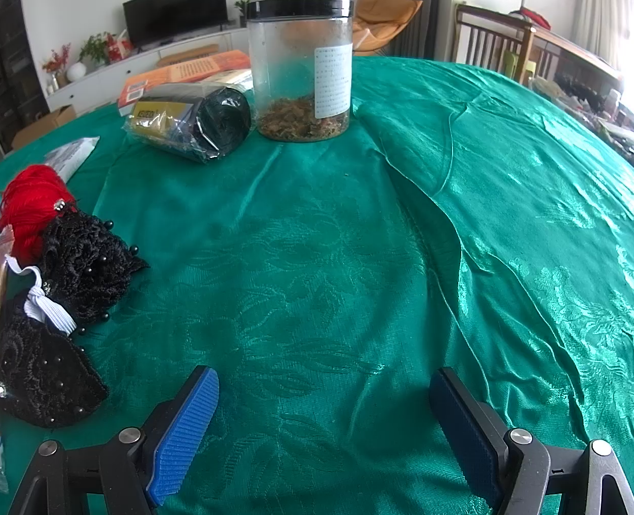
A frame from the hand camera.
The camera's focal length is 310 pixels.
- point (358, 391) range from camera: 4 inches.
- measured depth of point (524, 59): 51 inches.
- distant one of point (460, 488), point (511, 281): Point (511, 281).
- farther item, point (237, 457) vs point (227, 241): Point (227, 241).
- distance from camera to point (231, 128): 9 inches.
